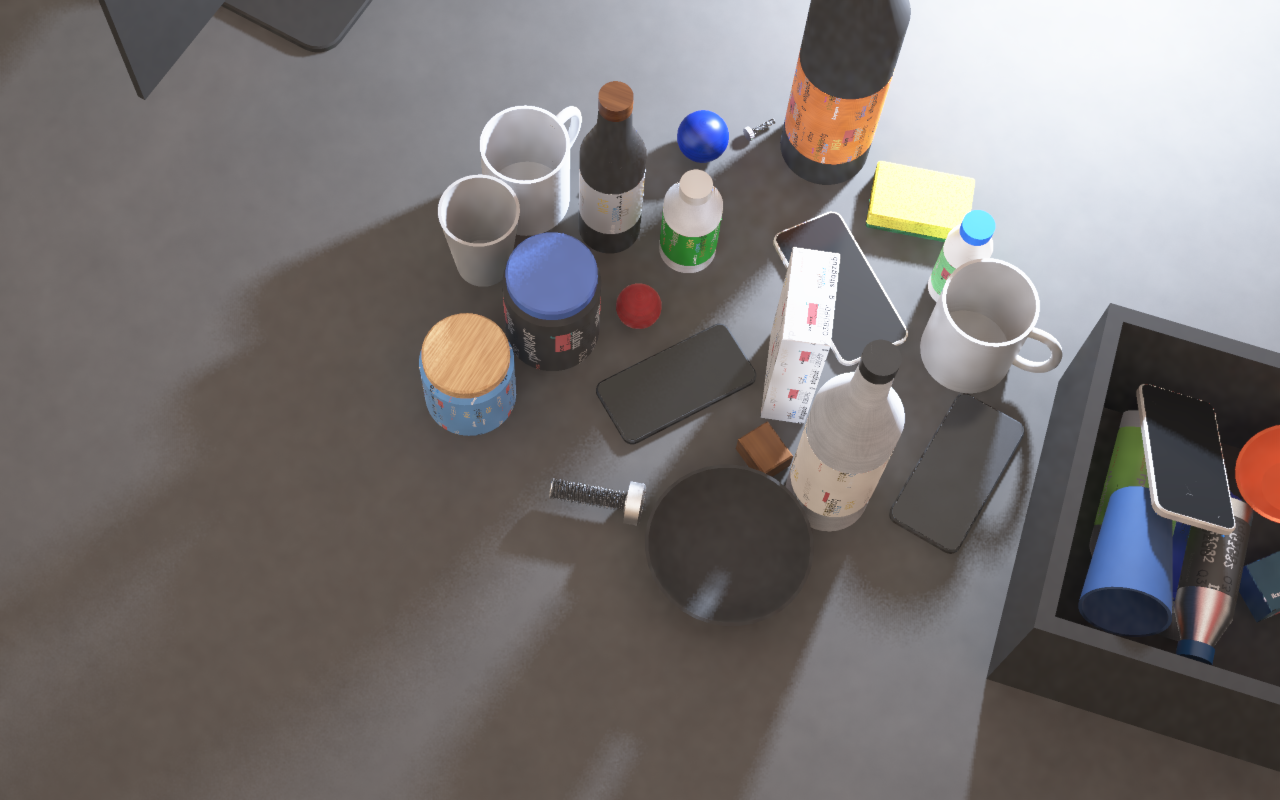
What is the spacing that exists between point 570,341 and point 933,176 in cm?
40.5

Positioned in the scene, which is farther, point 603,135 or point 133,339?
point 133,339

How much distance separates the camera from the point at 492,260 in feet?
5.281

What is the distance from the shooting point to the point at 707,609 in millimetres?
1540

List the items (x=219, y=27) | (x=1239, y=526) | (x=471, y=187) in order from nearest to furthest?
(x=1239, y=526) → (x=471, y=187) → (x=219, y=27)

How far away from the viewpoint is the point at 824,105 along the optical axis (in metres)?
1.603

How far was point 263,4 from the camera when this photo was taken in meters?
1.770

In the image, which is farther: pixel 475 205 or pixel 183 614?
pixel 475 205

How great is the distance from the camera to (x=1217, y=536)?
1.472 metres

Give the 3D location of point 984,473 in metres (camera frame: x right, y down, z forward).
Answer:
(0.315, 0.067, 1.608)

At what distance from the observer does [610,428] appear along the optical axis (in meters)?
1.619

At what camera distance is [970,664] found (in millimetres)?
1547

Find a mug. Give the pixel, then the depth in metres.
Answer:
[532, 156], 1.710 metres

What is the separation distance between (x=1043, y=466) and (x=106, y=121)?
3.143 ft

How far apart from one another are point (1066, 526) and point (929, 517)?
0.189 metres

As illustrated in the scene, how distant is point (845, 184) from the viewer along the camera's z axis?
172.9 cm

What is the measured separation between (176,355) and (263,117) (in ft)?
0.868

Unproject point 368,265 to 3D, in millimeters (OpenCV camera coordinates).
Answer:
(-259, -128, 1674)
